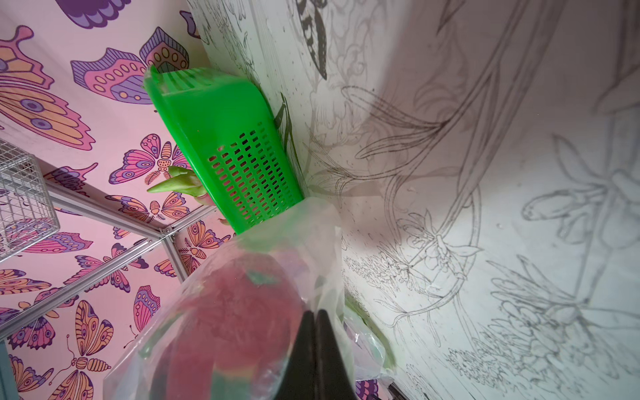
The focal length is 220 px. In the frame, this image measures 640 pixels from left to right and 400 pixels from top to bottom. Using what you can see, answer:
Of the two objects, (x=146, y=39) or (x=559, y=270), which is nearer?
(x=559, y=270)

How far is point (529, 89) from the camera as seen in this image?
2.37 inches

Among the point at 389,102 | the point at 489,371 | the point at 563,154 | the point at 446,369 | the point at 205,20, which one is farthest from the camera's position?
the point at 205,20

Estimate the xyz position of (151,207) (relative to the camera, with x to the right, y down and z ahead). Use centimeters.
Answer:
(-51.8, 3.3, 71.5)

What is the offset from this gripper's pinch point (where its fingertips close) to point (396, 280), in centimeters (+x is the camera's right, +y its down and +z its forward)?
(7.2, 1.9, 10.5)

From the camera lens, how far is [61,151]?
1.434ft

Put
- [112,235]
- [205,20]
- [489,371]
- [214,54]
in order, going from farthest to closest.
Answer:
1. [112,235]
2. [214,54]
3. [205,20]
4. [489,371]

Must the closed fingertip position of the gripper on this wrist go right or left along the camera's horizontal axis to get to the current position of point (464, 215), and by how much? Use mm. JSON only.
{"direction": "right", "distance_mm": 66}

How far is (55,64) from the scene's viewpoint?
341mm

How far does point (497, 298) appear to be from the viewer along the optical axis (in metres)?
0.11

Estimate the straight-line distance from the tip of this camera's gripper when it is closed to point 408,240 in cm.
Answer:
8.7

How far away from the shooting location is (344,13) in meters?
0.10

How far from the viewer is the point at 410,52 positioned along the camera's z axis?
3.29 inches

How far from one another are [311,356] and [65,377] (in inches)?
41.86

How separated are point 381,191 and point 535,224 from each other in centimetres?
7.8

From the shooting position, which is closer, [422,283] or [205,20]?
[422,283]

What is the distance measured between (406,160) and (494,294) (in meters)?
0.07

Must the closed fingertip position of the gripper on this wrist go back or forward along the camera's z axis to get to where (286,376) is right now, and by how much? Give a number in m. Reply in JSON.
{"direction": "back", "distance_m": 0.032}

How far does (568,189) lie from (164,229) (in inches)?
39.34

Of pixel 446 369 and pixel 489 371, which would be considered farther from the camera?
pixel 446 369

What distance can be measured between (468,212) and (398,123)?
1.91 inches

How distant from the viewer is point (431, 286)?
0.15 m

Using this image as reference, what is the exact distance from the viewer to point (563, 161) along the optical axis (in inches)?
2.43

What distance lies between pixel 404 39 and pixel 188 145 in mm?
180

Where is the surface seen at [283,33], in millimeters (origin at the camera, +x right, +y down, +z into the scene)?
(-21, -103, 152)

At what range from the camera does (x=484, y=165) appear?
8.1 cm

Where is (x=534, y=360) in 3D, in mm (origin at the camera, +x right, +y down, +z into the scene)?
(106, 73, 108)
